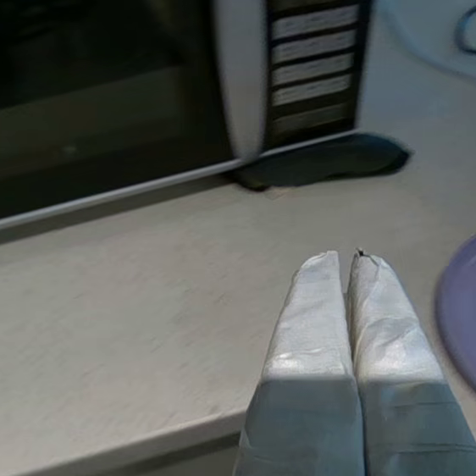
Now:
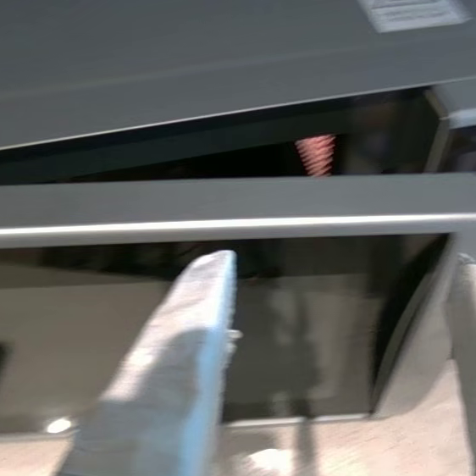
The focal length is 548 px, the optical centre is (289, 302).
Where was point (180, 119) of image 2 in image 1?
out of view
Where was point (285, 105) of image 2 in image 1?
out of view
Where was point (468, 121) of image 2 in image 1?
out of view
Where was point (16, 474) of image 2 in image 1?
out of view
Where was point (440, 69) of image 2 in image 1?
out of view
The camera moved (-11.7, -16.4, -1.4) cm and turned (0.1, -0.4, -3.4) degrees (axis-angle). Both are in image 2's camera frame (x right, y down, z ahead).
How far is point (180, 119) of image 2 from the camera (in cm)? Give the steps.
In image 1: out of view, so can't triangulate
Estimated depth ≈ 30.4 cm
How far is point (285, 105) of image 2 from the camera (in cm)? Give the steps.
In image 1: out of view, so can't triangulate
Estimated depth ≈ 30.8 cm
